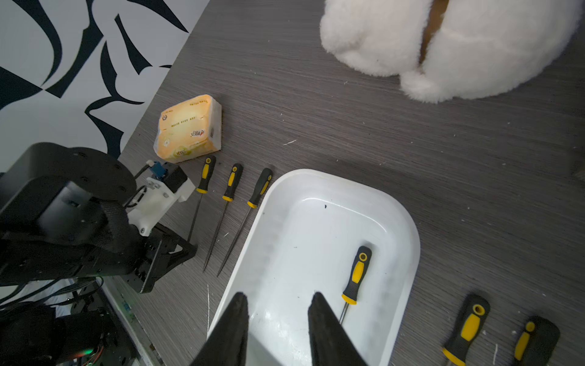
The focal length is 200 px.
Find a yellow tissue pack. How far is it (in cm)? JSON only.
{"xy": [189, 123], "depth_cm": 38.7}
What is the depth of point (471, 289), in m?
0.204
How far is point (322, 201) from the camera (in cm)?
28.2
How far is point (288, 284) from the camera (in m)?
0.271
